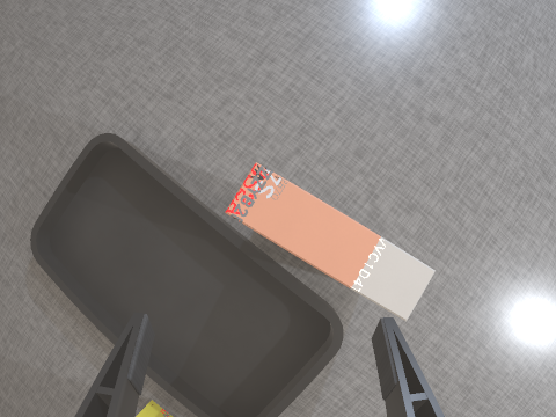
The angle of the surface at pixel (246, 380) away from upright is 90 degrees.
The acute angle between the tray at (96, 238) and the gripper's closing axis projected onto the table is 37 degrees.
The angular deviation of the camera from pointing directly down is 6 degrees.
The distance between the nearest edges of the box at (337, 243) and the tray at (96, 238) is 1.4 centimeters.
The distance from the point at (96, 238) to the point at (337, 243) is 24.0 centimeters.
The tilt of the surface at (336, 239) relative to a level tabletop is 0 degrees.
